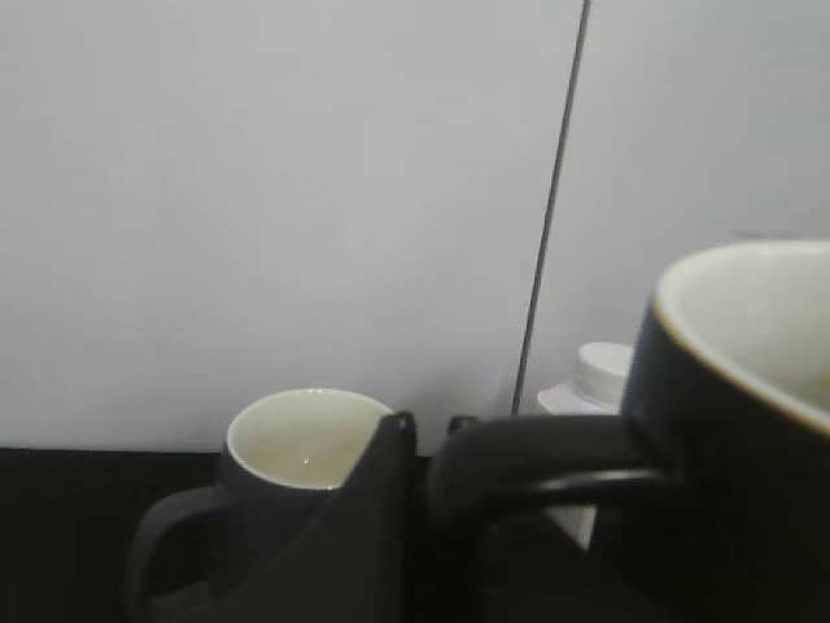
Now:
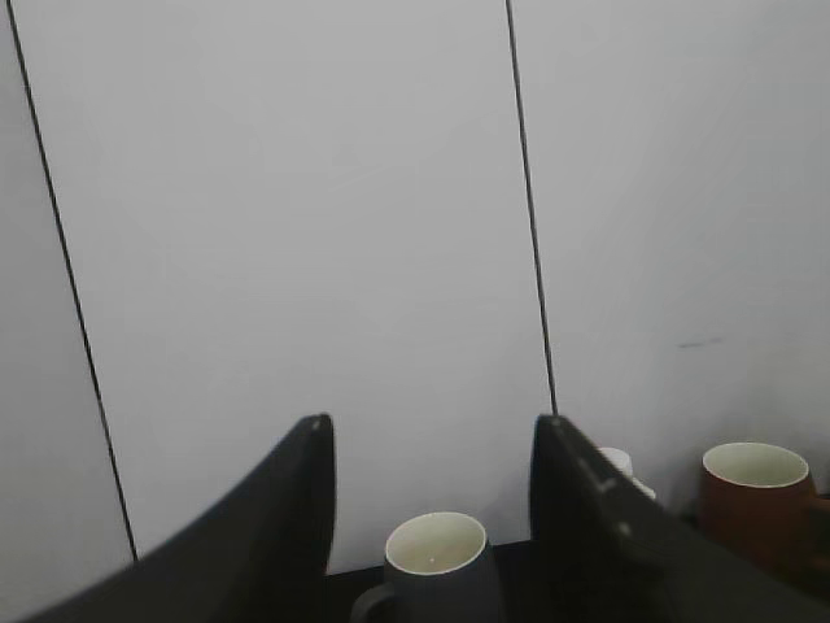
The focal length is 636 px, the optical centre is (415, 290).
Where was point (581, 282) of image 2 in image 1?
out of view
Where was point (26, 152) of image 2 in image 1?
out of view
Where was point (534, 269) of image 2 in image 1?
out of view
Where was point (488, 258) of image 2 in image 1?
out of view
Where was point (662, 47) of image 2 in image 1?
out of view
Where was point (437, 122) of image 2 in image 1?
out of view
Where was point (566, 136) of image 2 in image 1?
out of view
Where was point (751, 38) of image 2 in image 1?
out of view
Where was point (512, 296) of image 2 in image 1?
out of view
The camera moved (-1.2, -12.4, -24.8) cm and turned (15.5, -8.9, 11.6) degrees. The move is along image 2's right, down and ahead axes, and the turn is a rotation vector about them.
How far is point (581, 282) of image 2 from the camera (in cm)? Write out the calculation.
Same point in image 1: out of view, so can't triangulate
Depth by eye ≈ 54.4 cm
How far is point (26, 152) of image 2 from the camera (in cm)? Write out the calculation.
Same point in image 1: out of view, so can't triangulate
Depth by eye ≈ 46.1 cm
